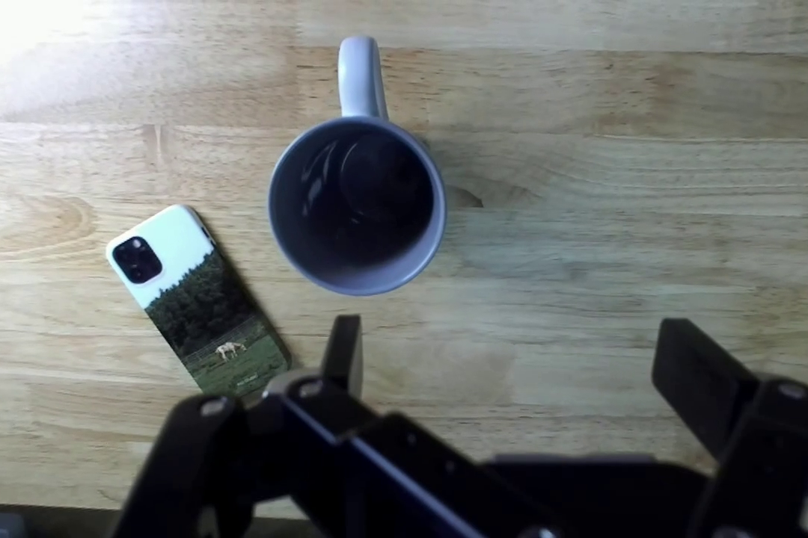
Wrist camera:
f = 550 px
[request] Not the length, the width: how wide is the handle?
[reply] 21 mm.
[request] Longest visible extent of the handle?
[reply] 38 mm.
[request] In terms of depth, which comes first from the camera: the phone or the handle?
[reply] The handle.
